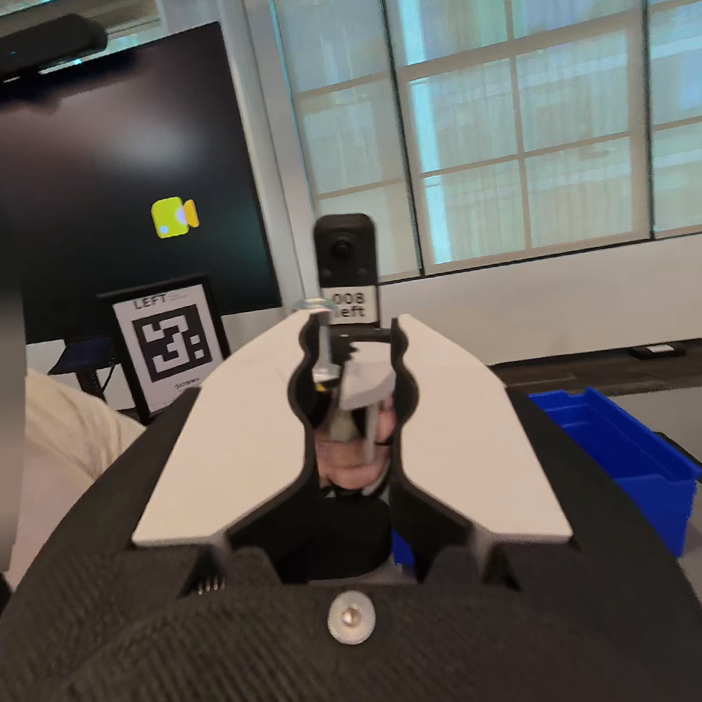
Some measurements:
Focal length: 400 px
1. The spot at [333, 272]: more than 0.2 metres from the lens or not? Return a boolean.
true
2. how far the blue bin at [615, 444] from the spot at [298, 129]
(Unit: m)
2.95 metres
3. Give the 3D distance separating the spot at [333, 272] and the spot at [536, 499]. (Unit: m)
0.24 metres
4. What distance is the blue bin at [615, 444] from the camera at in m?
0.50 metres
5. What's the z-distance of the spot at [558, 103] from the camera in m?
2.52 metres
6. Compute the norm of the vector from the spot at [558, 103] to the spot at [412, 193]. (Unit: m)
1.07 metres
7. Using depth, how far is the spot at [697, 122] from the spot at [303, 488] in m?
3.54 metres
